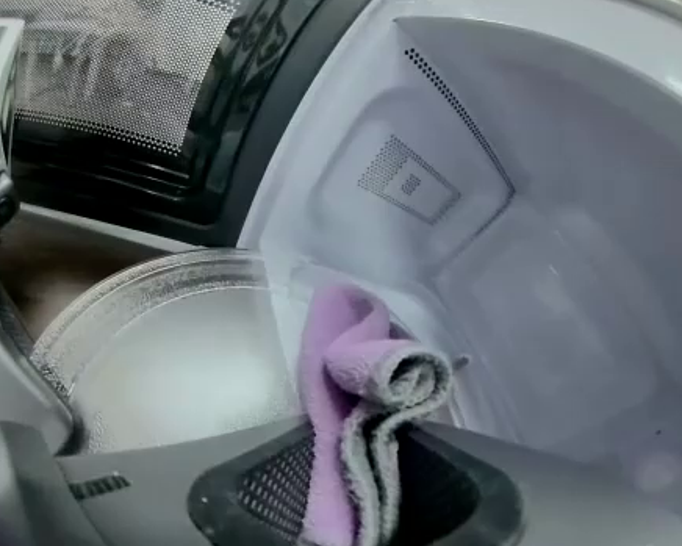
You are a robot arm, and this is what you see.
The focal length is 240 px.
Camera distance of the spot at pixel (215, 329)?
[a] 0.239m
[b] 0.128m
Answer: b
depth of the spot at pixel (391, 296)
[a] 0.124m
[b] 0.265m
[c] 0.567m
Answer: b
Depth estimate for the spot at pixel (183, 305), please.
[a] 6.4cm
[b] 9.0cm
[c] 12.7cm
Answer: c
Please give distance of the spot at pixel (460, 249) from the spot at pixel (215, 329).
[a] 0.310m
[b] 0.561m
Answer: a
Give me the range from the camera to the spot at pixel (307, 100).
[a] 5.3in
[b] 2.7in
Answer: a
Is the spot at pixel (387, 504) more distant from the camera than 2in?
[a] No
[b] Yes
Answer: b
